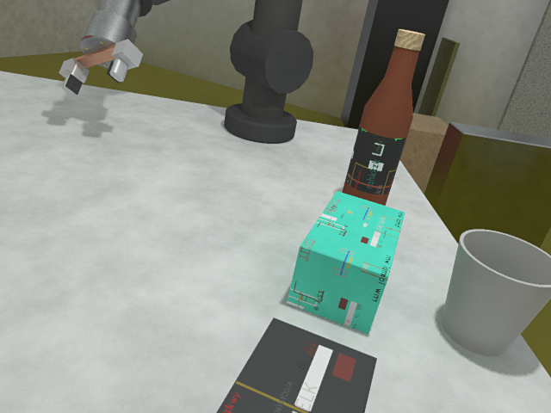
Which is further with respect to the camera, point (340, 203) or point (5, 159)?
point (5, 159)

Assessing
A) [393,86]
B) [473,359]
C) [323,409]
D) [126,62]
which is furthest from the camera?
[126,62]

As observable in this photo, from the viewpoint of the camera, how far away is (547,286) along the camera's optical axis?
0.339m

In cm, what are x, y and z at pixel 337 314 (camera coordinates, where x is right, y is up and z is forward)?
(5.5, -9.5, 38.9)

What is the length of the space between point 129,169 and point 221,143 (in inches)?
7.49

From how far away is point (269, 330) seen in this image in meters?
0.255

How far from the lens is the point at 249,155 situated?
28.30 inches

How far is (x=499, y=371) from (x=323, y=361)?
0.711 ft

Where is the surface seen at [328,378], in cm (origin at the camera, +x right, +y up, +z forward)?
(2.8, -9.0, 23.2)

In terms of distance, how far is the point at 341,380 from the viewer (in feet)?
0.760

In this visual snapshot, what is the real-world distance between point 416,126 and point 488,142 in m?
0.723

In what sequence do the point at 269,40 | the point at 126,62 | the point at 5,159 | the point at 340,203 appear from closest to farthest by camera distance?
1. the point at 340,203
2. the point at 5,159
3. the point at 126,62
4. the point at 269,40

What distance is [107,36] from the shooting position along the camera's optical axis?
61.5 centimetres

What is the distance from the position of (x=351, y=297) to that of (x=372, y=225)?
3.33 inches

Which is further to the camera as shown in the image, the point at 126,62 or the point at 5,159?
the point at 126,62

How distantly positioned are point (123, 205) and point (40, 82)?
53.1 centimetres

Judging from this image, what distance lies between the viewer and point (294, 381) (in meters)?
0.226

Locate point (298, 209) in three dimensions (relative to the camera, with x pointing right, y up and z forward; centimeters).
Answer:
(3.0, -0.4, 57.7)

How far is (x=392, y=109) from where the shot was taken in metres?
0.515

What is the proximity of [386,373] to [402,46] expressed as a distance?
349 millimetres

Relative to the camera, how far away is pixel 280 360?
0.237m

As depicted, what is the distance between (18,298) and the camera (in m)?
0.355

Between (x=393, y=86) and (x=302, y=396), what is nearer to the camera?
(x=302, y=396)
